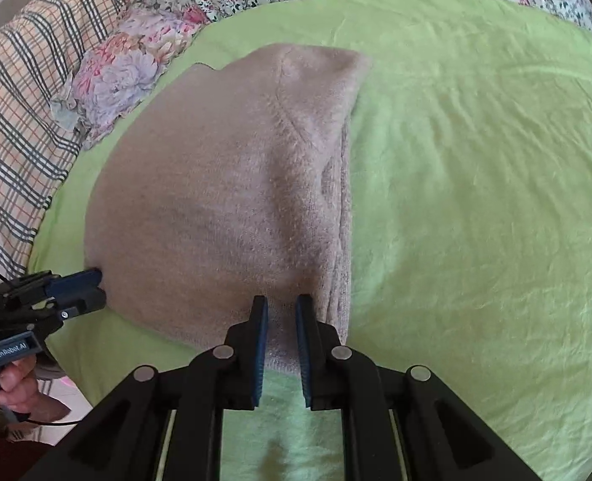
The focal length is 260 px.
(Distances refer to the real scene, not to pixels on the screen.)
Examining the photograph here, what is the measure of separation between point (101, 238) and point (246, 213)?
133 millimetres

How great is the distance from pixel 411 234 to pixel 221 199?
10.9 cm

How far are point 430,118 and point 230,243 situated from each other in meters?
0.185

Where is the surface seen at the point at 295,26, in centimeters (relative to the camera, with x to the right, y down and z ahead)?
(0.6, -34.6, 31.3)

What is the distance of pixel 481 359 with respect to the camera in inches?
3.58

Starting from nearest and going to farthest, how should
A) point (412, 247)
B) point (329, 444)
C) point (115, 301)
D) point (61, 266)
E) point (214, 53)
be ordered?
point (329, 444), point (412, 247), point (115, 301), point (61, 266), point (214, 53)

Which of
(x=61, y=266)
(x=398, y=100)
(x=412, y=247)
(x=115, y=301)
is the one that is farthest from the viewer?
(x=61, y=266)

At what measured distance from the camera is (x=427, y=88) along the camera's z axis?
195mm

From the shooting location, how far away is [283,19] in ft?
1.091

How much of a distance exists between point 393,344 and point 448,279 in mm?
44

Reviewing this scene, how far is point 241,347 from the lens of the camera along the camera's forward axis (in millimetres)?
85

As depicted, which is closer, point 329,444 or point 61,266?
point 329,444

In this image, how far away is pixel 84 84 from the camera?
0.354 m

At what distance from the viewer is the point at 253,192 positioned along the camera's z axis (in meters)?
0.134

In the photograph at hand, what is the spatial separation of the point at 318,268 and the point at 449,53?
304 millimetres

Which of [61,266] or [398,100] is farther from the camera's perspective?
[61,266]

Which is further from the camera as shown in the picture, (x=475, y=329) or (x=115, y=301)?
(x=115, y=301)

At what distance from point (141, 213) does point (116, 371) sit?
4.79 inches

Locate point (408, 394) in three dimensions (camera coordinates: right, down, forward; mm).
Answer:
(35, 47, 63)

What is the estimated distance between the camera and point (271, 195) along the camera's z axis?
13.1 centimetres

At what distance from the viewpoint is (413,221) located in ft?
0.466

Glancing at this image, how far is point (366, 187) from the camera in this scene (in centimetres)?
16.4

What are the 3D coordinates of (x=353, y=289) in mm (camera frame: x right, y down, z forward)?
(31, 26, 135)
